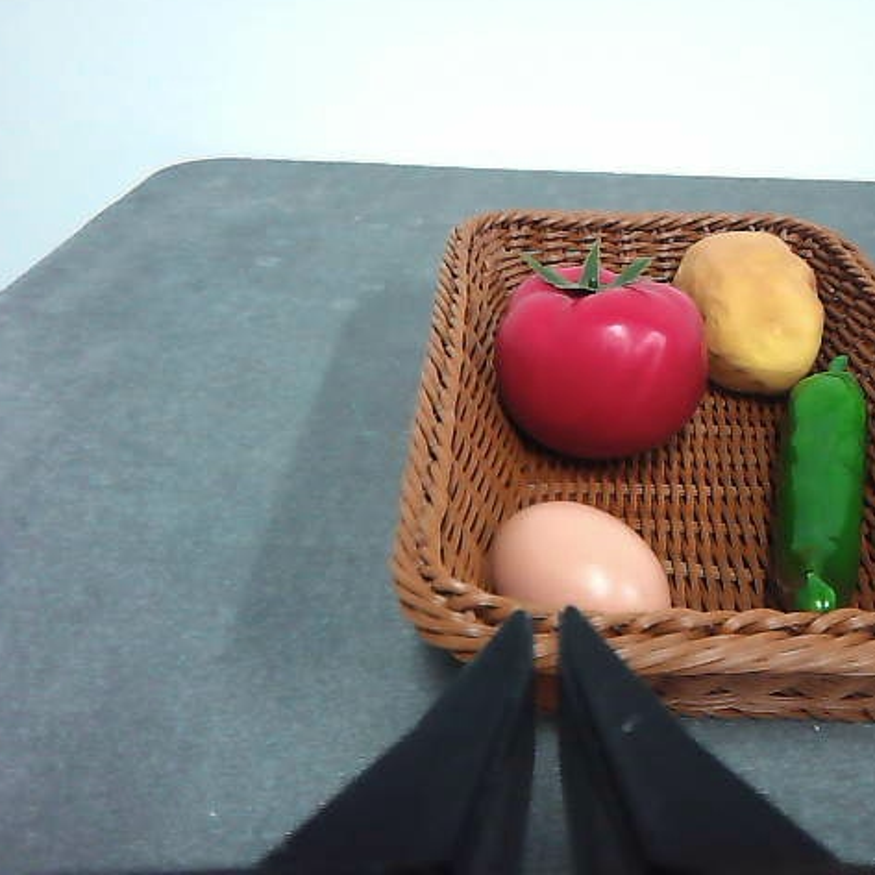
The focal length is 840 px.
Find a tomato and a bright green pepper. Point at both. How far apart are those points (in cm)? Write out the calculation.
Tomato: pixel (600, 357), depth ~ 30.2 cm
Bright green pepper: pixel (822, 444), depth ~ 30.6 cm
Gap across the image ~ 8.7 cm
Depth gap = 30.6 - 30.2 = 0.4 cm
Total distance = sqrt(gap across the image**2 + depth gap**2) = sqrt(8.7**2 + 0.4**2) = 8.7 cm
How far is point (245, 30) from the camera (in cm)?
63.8
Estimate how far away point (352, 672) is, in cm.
25.8
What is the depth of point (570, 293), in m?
0.32
